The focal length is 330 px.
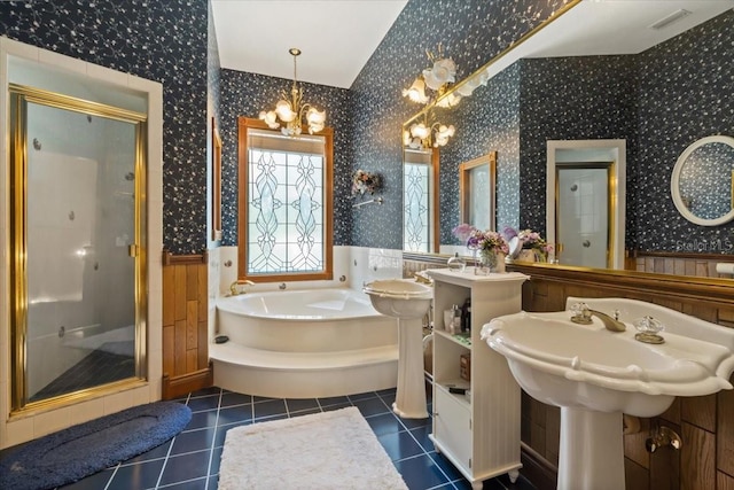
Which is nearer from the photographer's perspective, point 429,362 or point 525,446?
point 525,446

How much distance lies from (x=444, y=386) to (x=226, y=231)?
324cm

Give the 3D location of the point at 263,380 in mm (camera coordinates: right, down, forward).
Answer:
(-795, 1037, 2535)

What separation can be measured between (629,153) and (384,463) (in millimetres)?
1804

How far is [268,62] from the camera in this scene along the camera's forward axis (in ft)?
12.9

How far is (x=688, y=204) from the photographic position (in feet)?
3.43

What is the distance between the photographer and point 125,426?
6.88 feet

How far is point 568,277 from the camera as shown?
1454mm

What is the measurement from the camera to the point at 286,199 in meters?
4.40

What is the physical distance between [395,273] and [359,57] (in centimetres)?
254

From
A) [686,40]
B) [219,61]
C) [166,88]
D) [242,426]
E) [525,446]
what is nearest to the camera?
[686,40]

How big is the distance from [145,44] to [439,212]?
2.47 meters

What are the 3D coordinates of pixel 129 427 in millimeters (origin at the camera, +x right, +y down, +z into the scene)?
(-1497, 1147, 2080)

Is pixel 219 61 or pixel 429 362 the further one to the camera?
pixel 219 61

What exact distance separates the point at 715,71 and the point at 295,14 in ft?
10.3

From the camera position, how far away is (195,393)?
2.58 meters

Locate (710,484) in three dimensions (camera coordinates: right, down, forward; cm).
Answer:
(108, 75, 104)

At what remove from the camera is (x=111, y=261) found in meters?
2.58

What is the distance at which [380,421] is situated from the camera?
2180 millimetres

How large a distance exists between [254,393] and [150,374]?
0.75 metres

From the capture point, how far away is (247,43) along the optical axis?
3.51 meters

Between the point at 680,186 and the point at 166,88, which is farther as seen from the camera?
the point at 166,88

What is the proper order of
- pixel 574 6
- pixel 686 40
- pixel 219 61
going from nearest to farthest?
1. pixel 686 40
2. pixel 574 6
3. pixel 219 61
